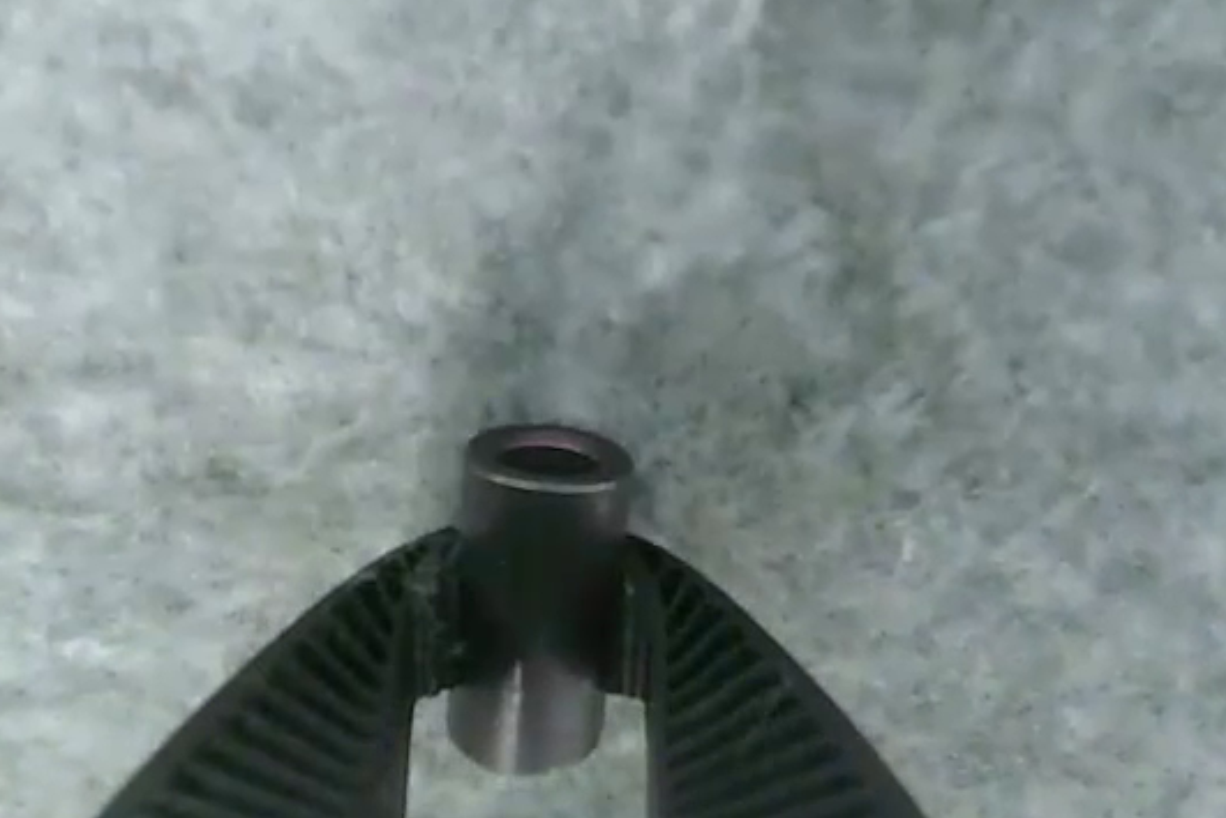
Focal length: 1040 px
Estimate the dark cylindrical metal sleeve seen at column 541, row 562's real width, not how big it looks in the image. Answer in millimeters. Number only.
18
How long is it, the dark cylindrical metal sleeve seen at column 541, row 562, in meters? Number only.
0.038
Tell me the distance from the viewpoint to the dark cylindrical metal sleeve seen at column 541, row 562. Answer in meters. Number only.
0.108
